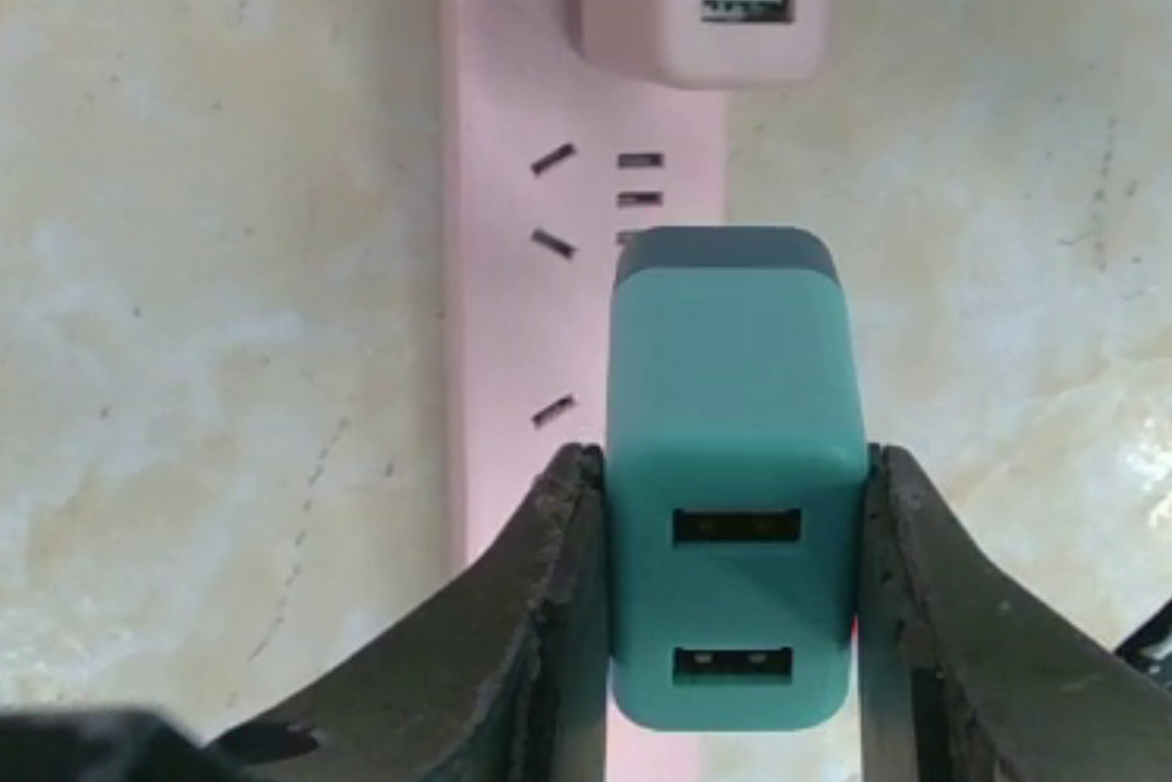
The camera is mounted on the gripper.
Q: With view-space z negative in front of the camera, would the pink power strip @ <586, 152> or the teal plug @ <733, 372> have a z of smaller magnitude? Answer the teal plug @ <733, 372> or the pink power strip @ <586, 152>.
A: the teal plug
Q: If a horizontal line swept down the image from its top edge, which would it touch first, the teal plug @ <733, 372> or the pink power strip @ <586, 152>?
A: the pink power strip
Q: Assuming identical actual sizes, which would cover fewer pixels: the pink power strip @ <586, 152> or the teal plug @ <733, 372>?
A: the pink power strip
